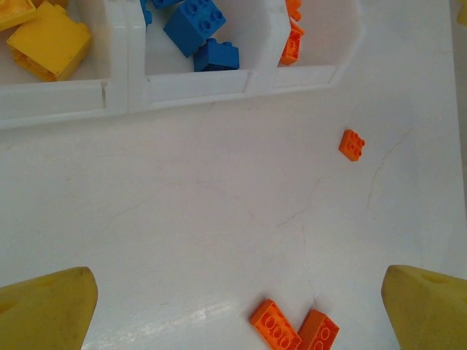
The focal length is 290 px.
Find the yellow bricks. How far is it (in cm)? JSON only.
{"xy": [47, 36], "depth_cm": 18.2}
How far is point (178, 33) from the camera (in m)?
0.247
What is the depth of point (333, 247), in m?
0.362
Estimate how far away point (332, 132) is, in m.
0.373
